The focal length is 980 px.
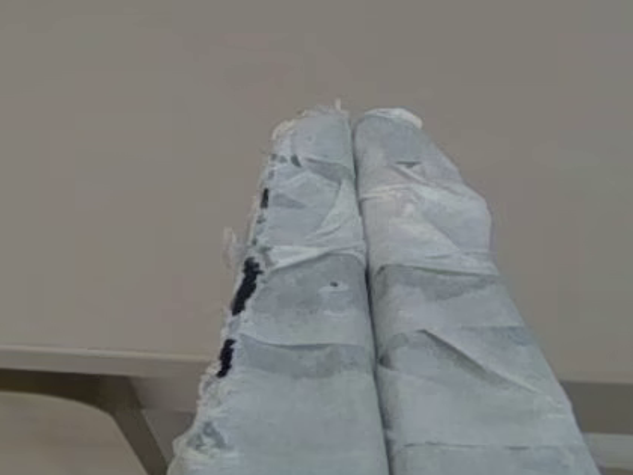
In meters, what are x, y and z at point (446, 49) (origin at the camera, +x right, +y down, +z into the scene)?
(0.040, -0.059, 0.304)

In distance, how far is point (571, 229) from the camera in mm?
276

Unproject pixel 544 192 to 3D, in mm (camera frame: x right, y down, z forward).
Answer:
(64, -13, 281)

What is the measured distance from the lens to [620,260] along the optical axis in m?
0.27

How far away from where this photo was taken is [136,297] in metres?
0.26

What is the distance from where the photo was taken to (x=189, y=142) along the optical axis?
28.4 centimetres

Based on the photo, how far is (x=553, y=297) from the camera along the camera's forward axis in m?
0.26

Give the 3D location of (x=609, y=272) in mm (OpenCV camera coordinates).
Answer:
(79, 9, 269)

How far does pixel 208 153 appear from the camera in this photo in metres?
0.28

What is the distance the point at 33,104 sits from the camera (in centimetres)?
28.9

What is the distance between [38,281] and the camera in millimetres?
258

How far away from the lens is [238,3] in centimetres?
30.9
